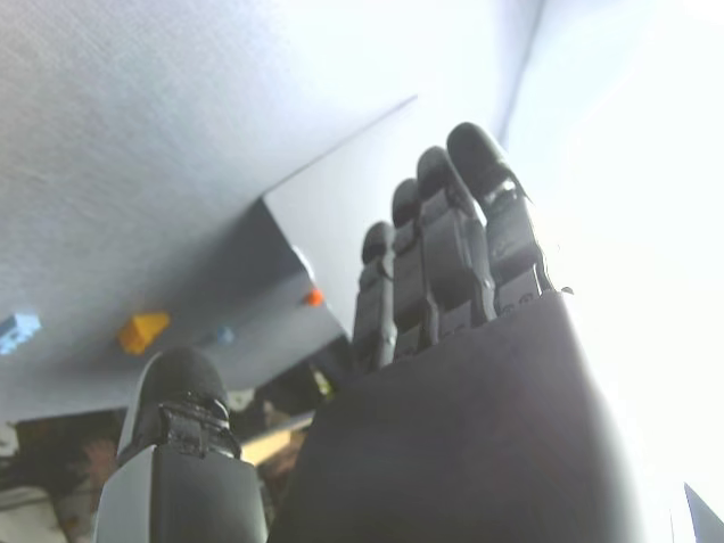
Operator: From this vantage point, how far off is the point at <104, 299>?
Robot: 0.296 m.
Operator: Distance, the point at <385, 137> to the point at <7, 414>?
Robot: 0.431 m.
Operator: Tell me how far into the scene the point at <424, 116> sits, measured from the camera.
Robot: 0.282 m.
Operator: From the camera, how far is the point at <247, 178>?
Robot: 0.266 m.
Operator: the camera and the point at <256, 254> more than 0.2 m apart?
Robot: Yes.
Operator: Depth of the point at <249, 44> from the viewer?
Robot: 0.188 m.
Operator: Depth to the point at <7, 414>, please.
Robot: 0.361 m.
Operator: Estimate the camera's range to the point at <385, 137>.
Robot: 0.282 m.
